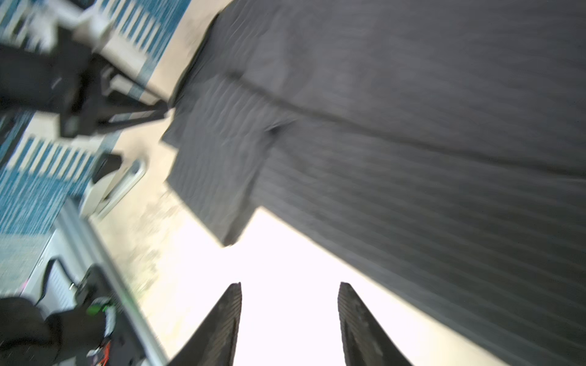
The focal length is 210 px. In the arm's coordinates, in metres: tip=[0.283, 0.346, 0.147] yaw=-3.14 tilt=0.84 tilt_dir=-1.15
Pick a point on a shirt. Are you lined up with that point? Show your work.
Shirt: at (412, 127)
Where the gripper would land, going straight down: (340, 269)
Offset right in the picture ≈ 0.080 m
Offset up in the picture ≈ 0.124 m
Picture right, in the arm's axes = (cos(yaw), sin(yaw)) = (cos(-3.14), sin(-3.14)) = (-1.000, -0.002)
Picture up, in the arm's axes = (-sin(yaw), cos(yaw)) = (0.002, -1.000)
Move = offset right × picture right + offset up × picture up = 0.080 × (-1.000, -0.002) + 0.124 × (0.002, -1.000) = (-0.080, -0.124) m
New position = tip + move = (0.283, 0.346) + (-0.080, -0.124) = (0.203, 0.222) m
Length of the move = √((-0.080)² + (-0.124)²) = 0.148 m
Lined up (within 0.02 m)? 0.148 ≥ 0.02, so no
